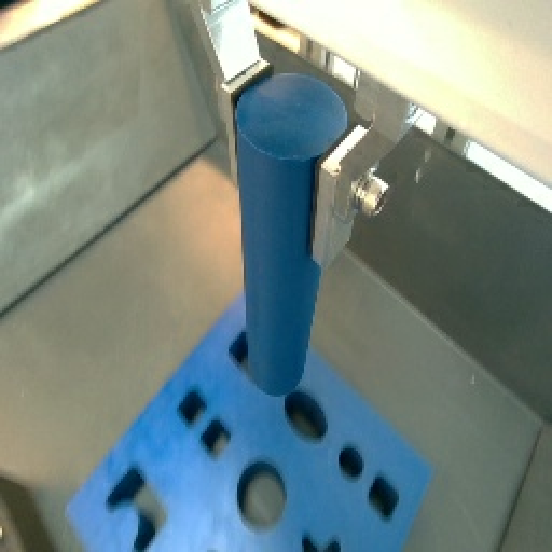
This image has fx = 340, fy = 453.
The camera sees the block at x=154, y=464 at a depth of 12 in.
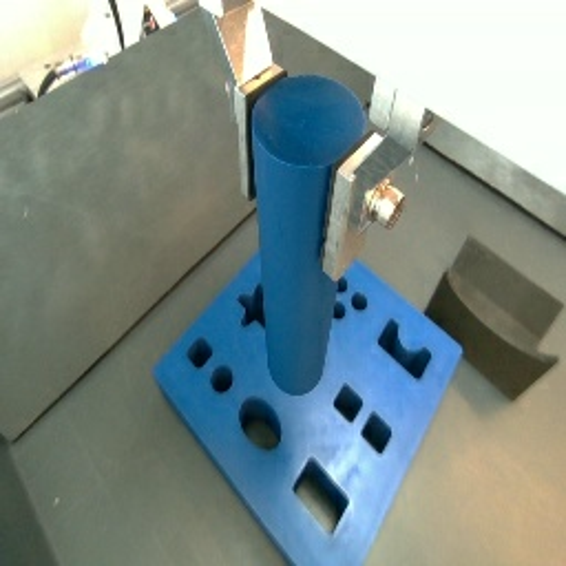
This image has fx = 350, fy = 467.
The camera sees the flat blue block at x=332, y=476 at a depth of 12 in.
